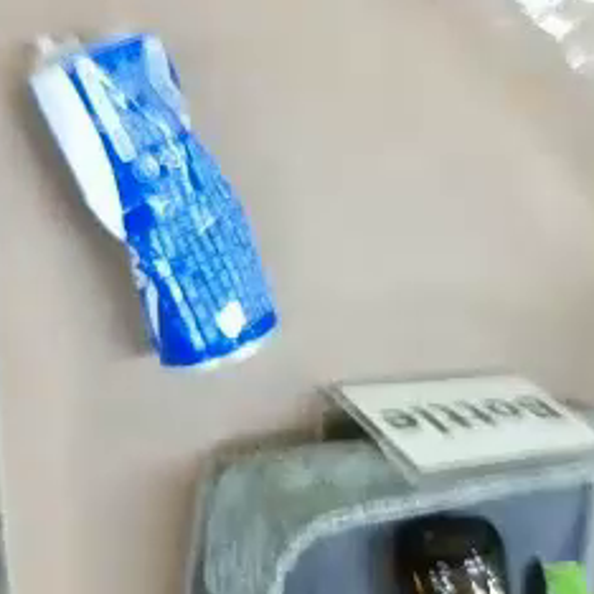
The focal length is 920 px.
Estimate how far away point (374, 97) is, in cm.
42.0
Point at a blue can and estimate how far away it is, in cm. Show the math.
Position in the image: (158, 199)
Edges: (85, 43), (236, 358)
Size in the image = √((236 - 85)² + (358 - 43)²) = 349 px
Real size ≈ 13.1 cm
Depth = focal length × real size / size in the image = 920 × 13.1 / 349 = 34.5 cm
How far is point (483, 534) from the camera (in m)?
0.43
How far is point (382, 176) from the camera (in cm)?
42.7
